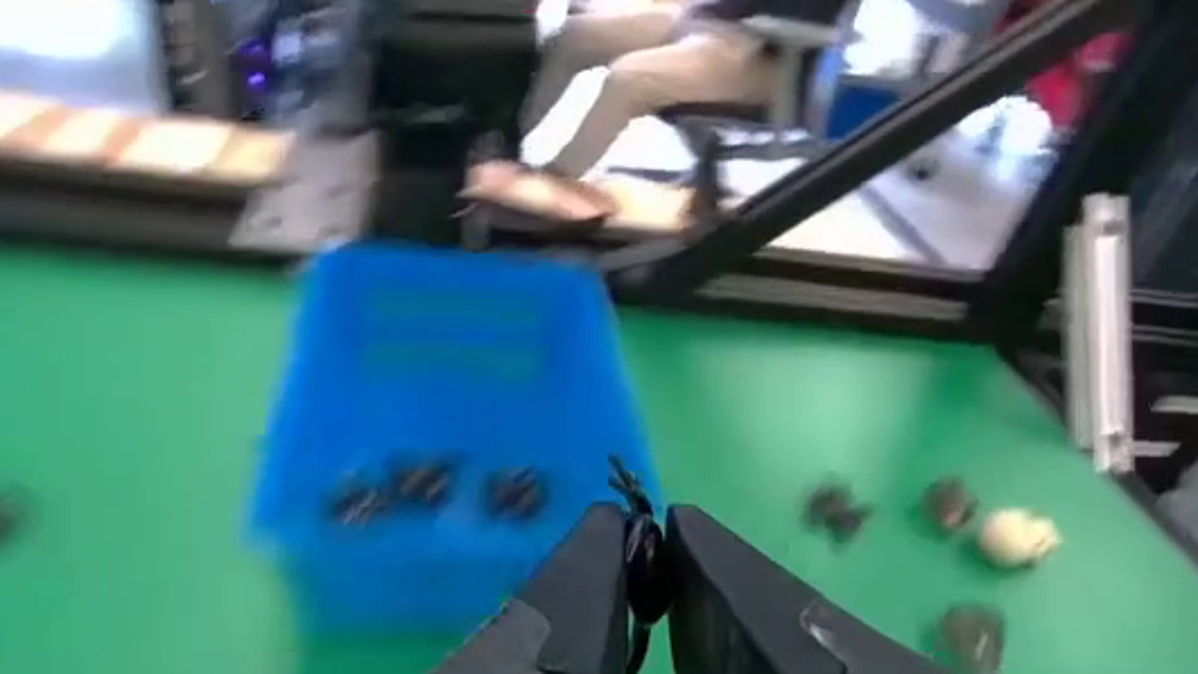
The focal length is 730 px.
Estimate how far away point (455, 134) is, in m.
0.34
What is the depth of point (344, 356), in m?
0.30
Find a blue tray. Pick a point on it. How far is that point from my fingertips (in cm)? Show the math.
Where the fingertips would meet: pixel (646, 540), depth ≈ 11.0 cm
Blue tray: pixel (453, 351), depth ≈ 32.3 cm
Forward = object depth - fingertip depth = 32.3 - 11.0 = 21.3 cm
Right of the fingertips ≈ -6.6 cm
Down from the fingertips ≈ -4.6 cm
Distance = sqrt(forward^2 + right^2 + down^2) = sqrt(21.3^2 + (-6.6)^2 + (-4.6)^2) = 22.8 cm
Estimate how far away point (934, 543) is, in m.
0.31
